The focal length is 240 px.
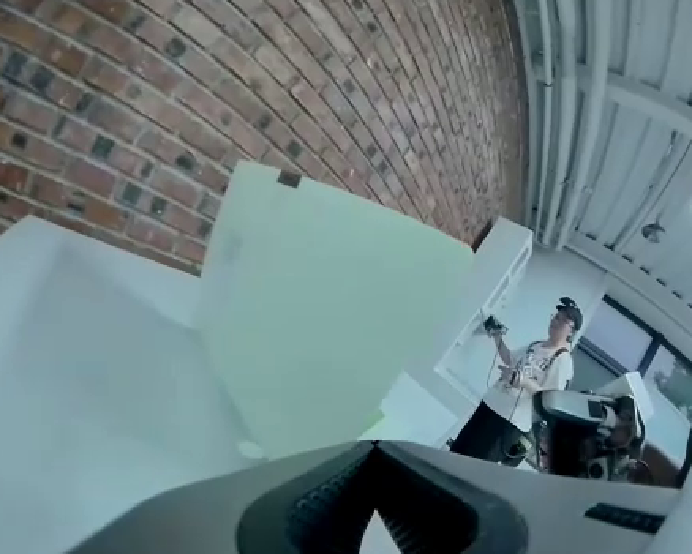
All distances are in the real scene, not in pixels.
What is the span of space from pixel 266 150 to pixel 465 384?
5.144 ft

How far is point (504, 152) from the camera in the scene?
4.101ft

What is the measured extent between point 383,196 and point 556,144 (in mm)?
1501

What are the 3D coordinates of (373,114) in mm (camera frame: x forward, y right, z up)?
(685, 71, 504)

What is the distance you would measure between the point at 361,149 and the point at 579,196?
187.9 cm

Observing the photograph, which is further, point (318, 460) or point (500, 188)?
point (500, 188)

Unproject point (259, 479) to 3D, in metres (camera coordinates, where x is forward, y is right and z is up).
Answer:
(0.060, -0.031, -0.064)

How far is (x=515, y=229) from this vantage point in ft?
4.588

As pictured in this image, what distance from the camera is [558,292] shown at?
6.493 ft

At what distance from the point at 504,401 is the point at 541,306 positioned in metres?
1.512

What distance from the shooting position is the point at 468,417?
1.134 meters

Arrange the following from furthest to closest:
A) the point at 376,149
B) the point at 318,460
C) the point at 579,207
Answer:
the point at 579,207
the point at 376,149
the point at 318,460

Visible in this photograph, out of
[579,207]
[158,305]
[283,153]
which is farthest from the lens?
[579,207]

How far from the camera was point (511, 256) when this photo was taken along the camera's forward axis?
1346 mm

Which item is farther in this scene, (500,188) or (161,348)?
(500,188)

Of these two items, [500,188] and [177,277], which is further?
[500,188]

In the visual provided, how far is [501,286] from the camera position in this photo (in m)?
1.384

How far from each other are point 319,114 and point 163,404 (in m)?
0.696

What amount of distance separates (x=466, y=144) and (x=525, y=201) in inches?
56.55

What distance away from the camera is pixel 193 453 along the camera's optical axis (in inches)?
7.00

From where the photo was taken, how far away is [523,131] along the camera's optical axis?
4.198 ft

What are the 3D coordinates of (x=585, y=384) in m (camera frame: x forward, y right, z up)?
(1.693, 2.678, -1.095)

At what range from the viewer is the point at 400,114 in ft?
2.406
